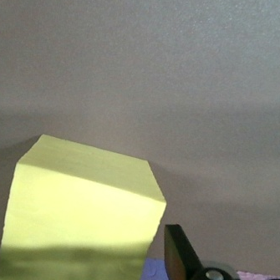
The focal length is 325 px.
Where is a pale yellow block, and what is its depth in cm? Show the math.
Position in the image: (79, 227)
Opposite edges: (6, 210), (148, 246)
Apparent size = sqrt((148 - 6)^2 + (246 - 210)^2) = 146 px
Actual size: about 6.0 cm
Depth = focal length * actual size / apparent size = 325 * 6.0 / 146 = 13.4 cm
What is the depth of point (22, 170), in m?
0.13
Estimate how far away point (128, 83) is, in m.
0.18
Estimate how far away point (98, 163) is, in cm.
15.9
